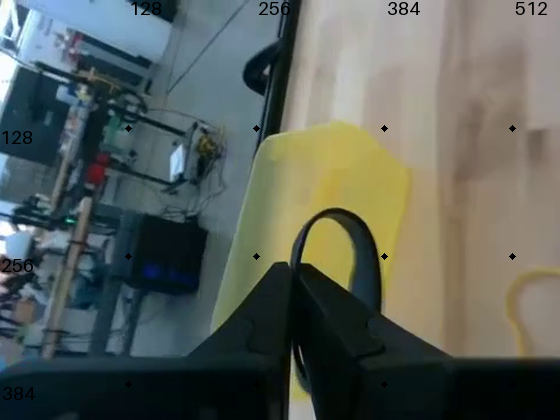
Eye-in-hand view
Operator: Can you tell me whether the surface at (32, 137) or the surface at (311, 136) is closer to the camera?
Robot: the surface at (311, 136)
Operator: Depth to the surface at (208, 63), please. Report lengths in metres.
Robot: about 3.91 meters
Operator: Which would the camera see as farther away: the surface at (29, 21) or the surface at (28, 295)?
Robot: the surface at (29, 21)
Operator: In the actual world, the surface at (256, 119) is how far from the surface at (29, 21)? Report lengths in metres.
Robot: about 3.49 meters
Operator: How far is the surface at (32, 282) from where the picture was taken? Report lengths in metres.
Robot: about 2.60 meters
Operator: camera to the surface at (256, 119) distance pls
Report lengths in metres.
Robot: about 2.62 meters
